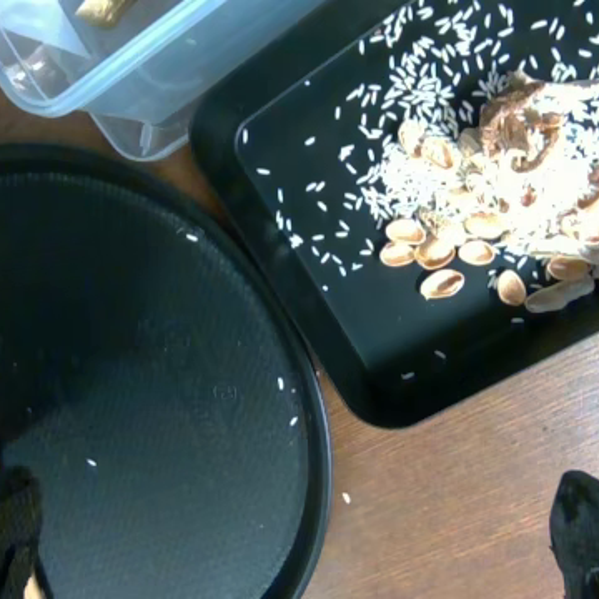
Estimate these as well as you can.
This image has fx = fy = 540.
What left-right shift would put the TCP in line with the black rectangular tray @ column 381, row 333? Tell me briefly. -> Roughly 4.7 centimeters right.
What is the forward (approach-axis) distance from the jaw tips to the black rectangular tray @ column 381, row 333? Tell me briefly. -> It's 18.9 centimeters.
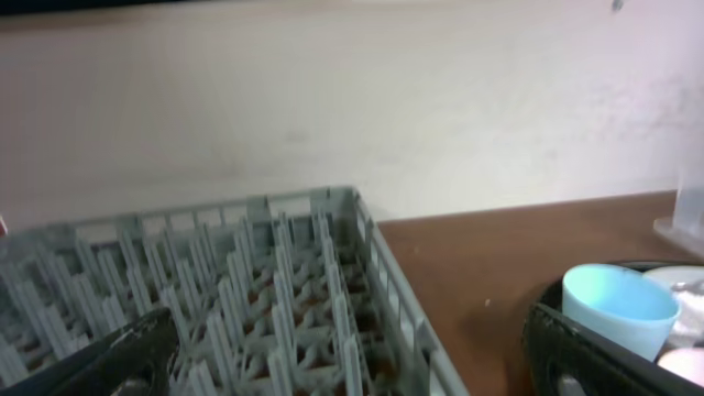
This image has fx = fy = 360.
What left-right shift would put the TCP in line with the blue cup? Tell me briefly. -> Roughly 23.6 centimeters right.
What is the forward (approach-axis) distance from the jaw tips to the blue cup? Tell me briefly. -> It's 16.9 centimeters.
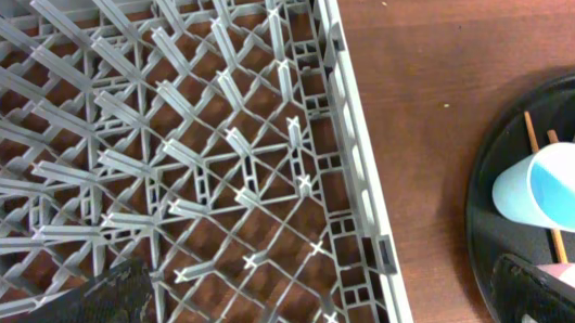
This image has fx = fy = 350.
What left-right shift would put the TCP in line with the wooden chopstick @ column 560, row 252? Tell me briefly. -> Roughly 24.8 centimeters right.
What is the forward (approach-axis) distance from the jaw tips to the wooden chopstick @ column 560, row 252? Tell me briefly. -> It's 21.1 centimeters.
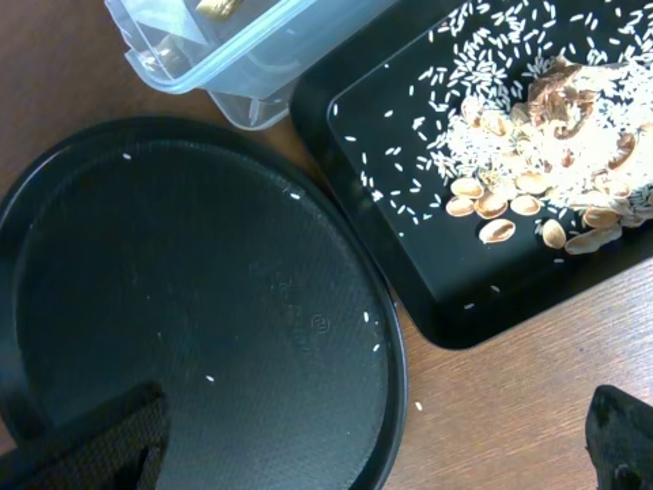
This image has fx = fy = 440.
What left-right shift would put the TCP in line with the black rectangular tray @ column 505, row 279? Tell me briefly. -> Roughly 8.3 centimeters right.
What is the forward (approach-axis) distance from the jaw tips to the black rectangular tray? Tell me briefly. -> It's 18.0 centimeters.
